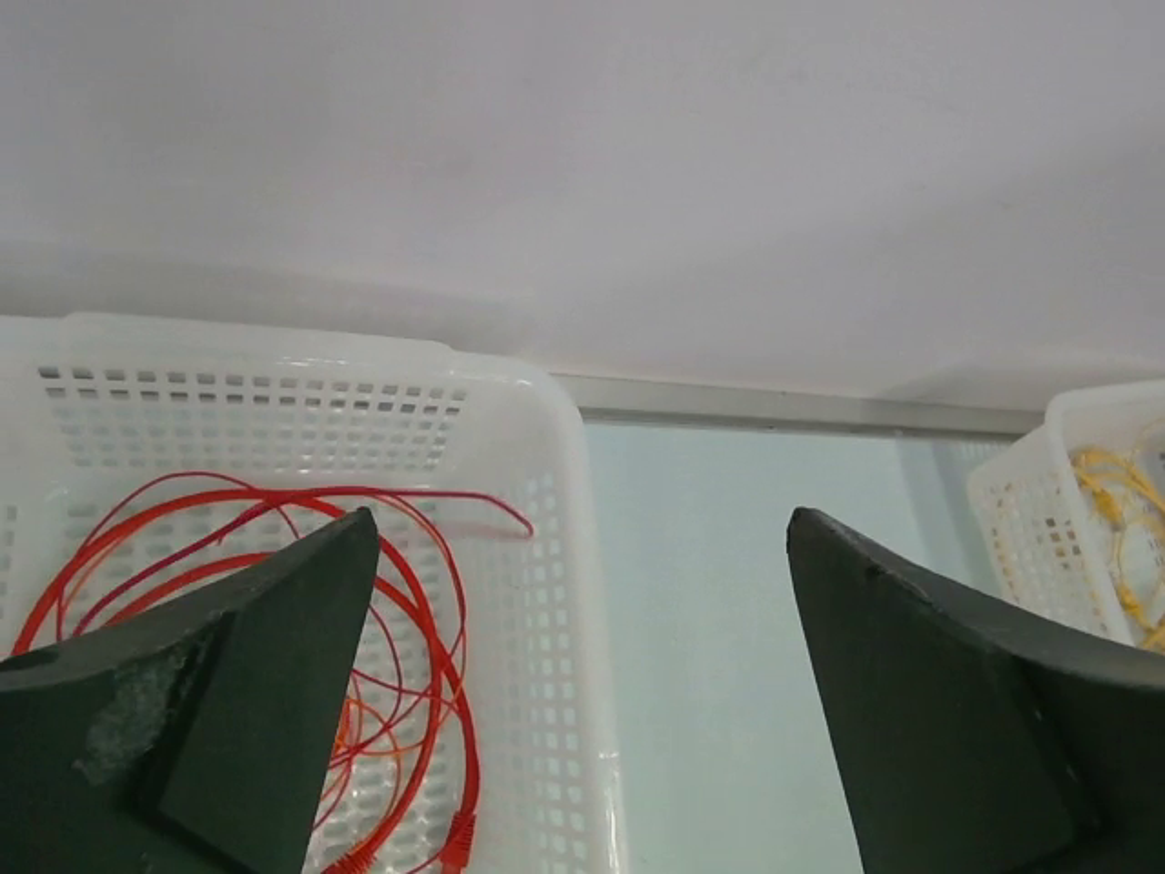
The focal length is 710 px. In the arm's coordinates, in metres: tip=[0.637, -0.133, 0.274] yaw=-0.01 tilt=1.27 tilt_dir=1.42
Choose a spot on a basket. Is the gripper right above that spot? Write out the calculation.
Basket: pixel (119, 401)
Spot straight below the gripper: (390, 633)
Error right in the picture ≈ -0.126 m
Error up in the picture ≈ 0.079 m
Picture right, in the arm's axes = (cos(yaw), sin(yaw)) = (cos(-0.01), sin(-0.01)) = (1.000, -0.010)
Picture up, in the arm's axes = (-sin(yaw), cos(yaw)) = (0.010, 1.000)
Move = error right × picture right + error up × picture up = -0.126 × (1.000, -0.010) + 0.079 × (0.010, 1.000) = (-0.125, 0.080) m
Goal = tip + move = (0.637, -0.133) + (-0.125, 0.080) = (0.512, -0.053) m
Distance to move = √((-0.125)² + 0.080²) = 0.148 m
Lined up (within 0.02 m)? 0.148 ≥ 0.02, so no
